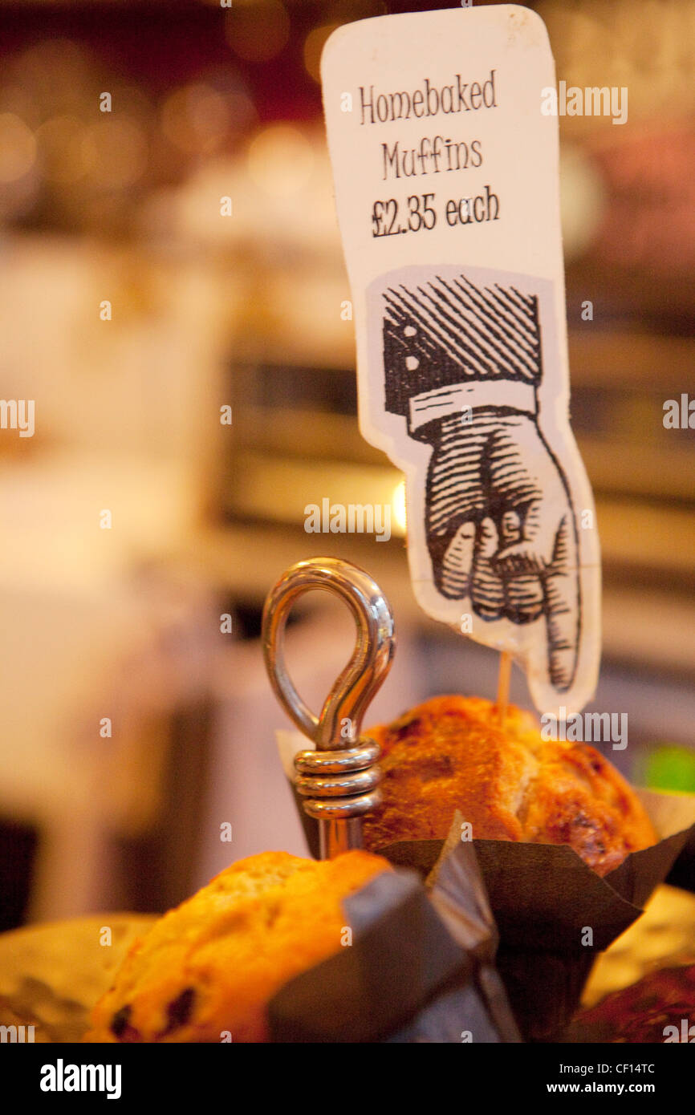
Prompt: For this image, determine the depth of the dark paper muffin wrapper at <405, 966>. Answer in a sentence.
Response: The dark paper muffin wrapper at <405, 966> is at a depth of 32.4 cm.

Prompt: The muffin at <232, 951> and the wooden toothpick: which of them is farther from the lens? Answer in a sentence.
Response: Of the muffin at <232, 951> and the wooden toothpick, the one farther from the camera is the wooden toothpick.

Prompt: For the log: distance between the wooden toothpick at <503, 683> and the dark paper muffin wrapper at <405, 966>? Answer in a sentence.
Response: The actual distance between the wooden toothpick at <503, 683> and the dark paper muffin wrapper at <405, 966> is close to 10.0 cm.

